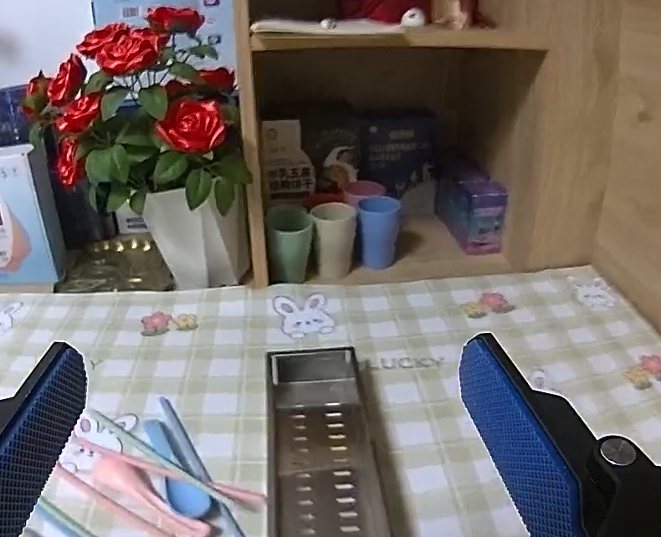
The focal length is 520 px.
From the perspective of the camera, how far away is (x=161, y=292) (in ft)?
2.426

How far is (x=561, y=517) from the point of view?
71 millimetres

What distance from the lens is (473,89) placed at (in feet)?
2.981

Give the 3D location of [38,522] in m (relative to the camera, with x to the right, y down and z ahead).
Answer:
(-0.254, 0.242, 0.376)

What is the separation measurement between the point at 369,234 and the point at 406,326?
0.199 m

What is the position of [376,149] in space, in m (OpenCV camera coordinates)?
(0.089, -0.222, 0.952)

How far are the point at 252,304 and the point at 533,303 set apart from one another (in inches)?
15.79

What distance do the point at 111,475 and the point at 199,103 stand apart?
0.432m

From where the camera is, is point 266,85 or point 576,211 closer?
point 576,211

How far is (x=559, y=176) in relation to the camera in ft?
2.363

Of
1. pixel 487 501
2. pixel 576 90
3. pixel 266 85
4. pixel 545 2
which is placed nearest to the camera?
pixel 487 501

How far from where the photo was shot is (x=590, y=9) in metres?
0.604

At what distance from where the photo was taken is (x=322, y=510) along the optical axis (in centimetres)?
42.1

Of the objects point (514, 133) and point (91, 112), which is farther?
point (514, 133)

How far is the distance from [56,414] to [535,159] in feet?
2.478

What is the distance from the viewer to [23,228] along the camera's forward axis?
2.461ft

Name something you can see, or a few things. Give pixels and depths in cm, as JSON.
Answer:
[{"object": "perforated rectangular steel tray", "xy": [331, 467], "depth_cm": 46.6}, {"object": "checked-cloth desk", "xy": [528, 325], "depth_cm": 66.1}]

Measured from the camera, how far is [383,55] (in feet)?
3.076
